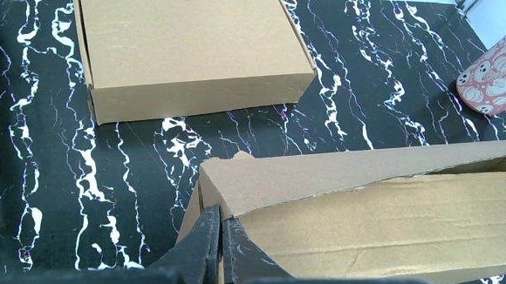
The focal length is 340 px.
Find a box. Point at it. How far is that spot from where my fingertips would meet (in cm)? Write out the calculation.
Where the fingertips would meet: pixel (223, 219), depth: about 14.9 cm
Box: pixel (177, 44), depth: about 37.9 cm
Ahead = object depth - fingertip depth = 37.9 - 14.9 = 23.0 cm
Right of the fingertips: about -5.5 cm
Down from the fingertips: about -16.5 cm
Straight-line distance = sqrt(ahead^2 + right^2 + down^2) = sqrt(23.0^2 + (-5.5)^2 + (-16.5)^2) = 28.8 cm
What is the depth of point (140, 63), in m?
0.356
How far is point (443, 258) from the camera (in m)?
0.189
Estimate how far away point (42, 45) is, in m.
0.413
